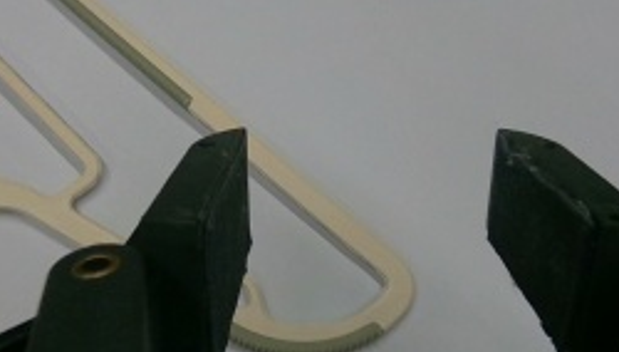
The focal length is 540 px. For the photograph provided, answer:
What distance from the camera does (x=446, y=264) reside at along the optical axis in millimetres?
241

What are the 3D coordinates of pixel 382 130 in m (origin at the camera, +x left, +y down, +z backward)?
(-0.037, -0.024, -0.274)

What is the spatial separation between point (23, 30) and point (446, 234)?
0.778 feet

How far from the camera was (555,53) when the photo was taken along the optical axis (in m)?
0.320

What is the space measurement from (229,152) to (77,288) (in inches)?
1.40

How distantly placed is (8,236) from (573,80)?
0.302 meters

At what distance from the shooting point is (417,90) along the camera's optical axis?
11.44 inches

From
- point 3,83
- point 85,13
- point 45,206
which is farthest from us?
point 85,13

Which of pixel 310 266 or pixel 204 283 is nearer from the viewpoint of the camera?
pixel 204 283

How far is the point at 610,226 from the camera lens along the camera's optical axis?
6.9cm

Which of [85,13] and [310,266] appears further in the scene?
[85,13]

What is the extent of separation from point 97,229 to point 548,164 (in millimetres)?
192

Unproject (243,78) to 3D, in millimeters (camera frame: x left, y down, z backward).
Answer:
(34, -52, -280)

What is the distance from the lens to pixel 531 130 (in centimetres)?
28.6

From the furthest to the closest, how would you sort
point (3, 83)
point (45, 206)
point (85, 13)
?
point (85, 13) > point (3, 83) > point (45, 206)

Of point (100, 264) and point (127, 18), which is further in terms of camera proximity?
point (127, 18)

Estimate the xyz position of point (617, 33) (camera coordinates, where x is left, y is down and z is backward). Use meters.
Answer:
(-0.201, -0.093, -0.337)

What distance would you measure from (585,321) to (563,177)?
2.1 cm

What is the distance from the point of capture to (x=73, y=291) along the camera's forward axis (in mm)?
67

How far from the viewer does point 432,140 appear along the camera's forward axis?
27.5 centimetres

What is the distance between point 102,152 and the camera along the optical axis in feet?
0.816

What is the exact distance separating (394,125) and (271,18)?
9.7cm

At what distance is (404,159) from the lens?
0.876ft
